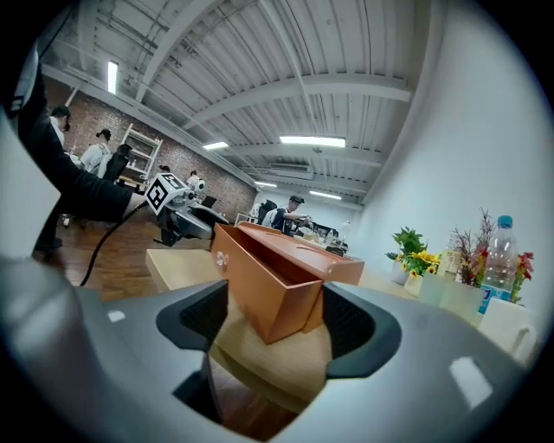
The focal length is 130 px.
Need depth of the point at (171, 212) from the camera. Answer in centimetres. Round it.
23 cm
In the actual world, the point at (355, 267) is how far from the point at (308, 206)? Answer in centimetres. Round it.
508 cm
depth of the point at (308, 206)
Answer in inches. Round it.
200 in
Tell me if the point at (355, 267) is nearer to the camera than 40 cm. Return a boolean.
true
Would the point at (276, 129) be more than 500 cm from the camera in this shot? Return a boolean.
false
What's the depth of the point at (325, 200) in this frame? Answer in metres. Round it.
4.93 m
